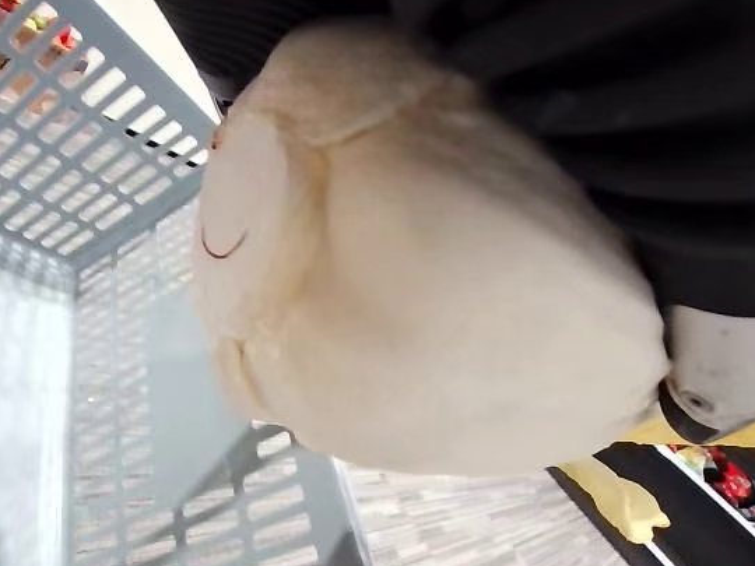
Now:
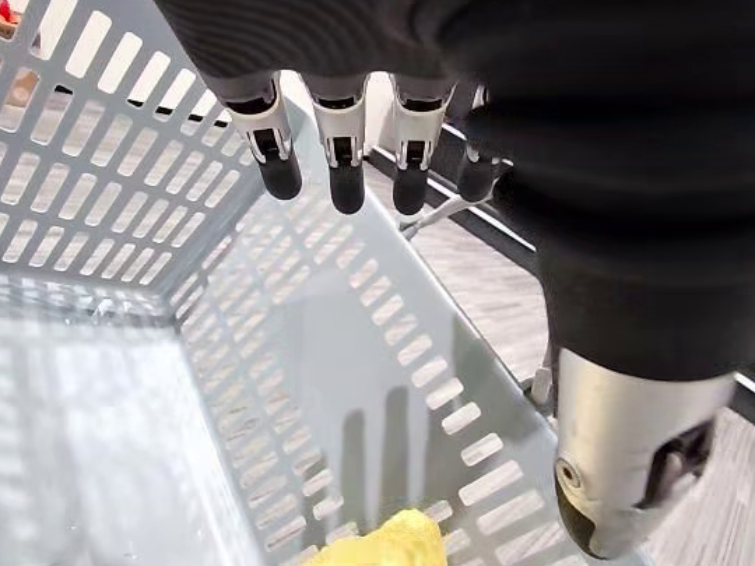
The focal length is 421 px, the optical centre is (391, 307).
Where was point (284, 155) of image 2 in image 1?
moved
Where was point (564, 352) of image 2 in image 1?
moved
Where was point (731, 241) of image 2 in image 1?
on the gripper
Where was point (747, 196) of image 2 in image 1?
on the gripper
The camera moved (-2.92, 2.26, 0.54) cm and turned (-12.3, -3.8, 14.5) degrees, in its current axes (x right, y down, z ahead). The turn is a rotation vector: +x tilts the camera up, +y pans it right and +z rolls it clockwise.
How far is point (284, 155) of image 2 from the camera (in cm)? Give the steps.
Same point in image 1: it moved, so can't triangulate
Estimated depth ≈ 15.0 cm
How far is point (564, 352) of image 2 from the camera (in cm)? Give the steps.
Same point in image 1: it moved, so can't triangulate
Estimated depth ≈ 8.7 cm
